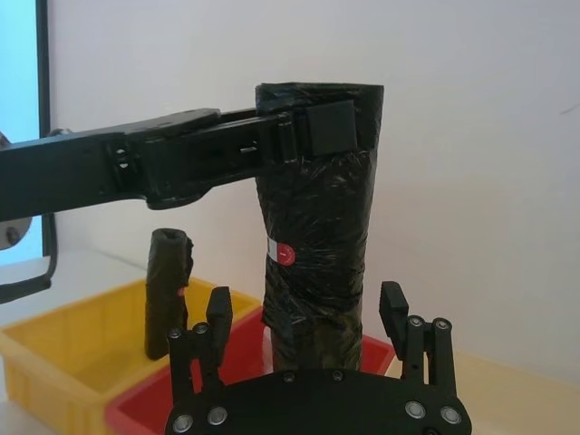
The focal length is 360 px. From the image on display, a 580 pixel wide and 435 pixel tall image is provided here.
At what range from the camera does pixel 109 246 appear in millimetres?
784

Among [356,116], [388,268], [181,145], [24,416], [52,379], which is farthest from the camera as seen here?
[388,268]

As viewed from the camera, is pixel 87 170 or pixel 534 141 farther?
pixel 534 141

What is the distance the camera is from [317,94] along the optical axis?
0.439 ft

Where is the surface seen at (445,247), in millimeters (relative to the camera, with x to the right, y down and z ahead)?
(188, 37, 434)

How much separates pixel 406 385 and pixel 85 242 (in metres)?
0.885

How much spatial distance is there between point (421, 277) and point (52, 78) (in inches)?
34.29

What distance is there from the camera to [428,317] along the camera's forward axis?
1.512ft

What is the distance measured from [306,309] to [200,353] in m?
0.052

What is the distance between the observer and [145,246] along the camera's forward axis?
0.724 meters

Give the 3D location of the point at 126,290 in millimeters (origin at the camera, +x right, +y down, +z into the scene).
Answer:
(-224, 99, 480)

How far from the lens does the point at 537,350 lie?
404 mm

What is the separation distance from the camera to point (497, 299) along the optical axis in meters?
0.414

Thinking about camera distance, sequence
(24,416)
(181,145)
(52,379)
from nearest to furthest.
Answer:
1. (181,145)
2. (52,379)
3. (24,416)

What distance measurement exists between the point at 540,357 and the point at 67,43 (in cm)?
98.6

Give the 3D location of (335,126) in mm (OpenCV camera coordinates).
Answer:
(16, -34, 133)

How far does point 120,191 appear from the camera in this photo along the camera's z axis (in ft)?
0.397

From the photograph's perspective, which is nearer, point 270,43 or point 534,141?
point 534,141

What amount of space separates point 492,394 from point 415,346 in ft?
1.032

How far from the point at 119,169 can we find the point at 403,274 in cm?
41.5

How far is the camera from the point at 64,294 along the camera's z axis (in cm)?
58.6

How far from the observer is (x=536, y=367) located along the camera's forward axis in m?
0.410

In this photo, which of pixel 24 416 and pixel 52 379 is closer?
pixel 52 379
